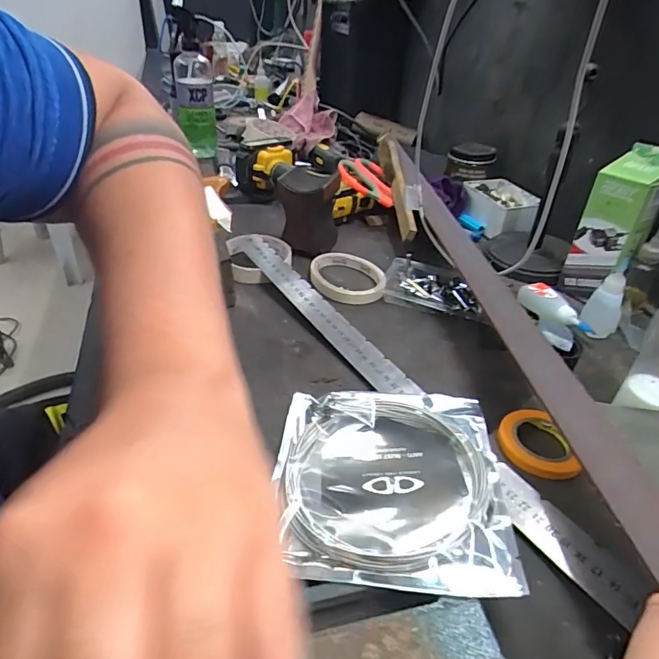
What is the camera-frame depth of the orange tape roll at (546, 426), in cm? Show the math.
Edges: (512, 411), (558, 480)
True size parallel to the image plane ≈ 6.2 cm
Size in the image = √((558 − 512)² + (480 − 411)²) = 83 px
Focal length ≈ 460 px
Distance from the camera = focal length × true size ÷ size in the image = 460 × 6.2 ÷ 83 = 34.4 cm
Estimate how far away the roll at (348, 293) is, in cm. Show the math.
Edges: (309, 271), (385, 286)
True size parallel to the image plane ≈ 8.9 cm
Size in the image = √((385 − 309)² + (286 − 271)²) = 77 px
Distance from the camera = focal length × true size ÷ size in the image = 460 × 8.9 ÷ 77 = 53.2 cm
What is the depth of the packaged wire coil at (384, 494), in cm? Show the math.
Edges: (278, 494), (501, 494)
True size parallel to the image plane ≈ 14.9 cm
Size in the image = 501 − 278 = 223 px
Distance from the camera = focal length × true size ÷ size in the image = 460 × 14.9 ÷ 223 = 30.7 cm
